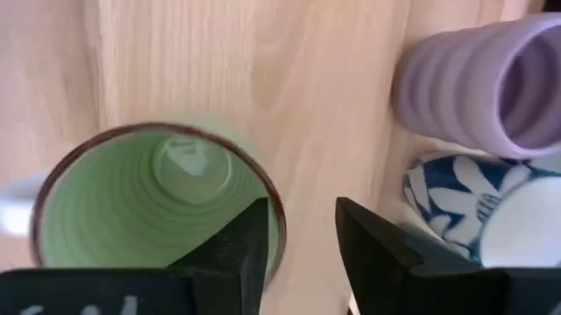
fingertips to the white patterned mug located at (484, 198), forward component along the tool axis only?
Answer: Approximately 8.0 cm.
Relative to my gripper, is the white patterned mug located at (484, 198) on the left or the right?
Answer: Right.
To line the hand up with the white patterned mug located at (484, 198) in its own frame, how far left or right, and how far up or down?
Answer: Right by 13.4 cm, down by 4.0 cm.
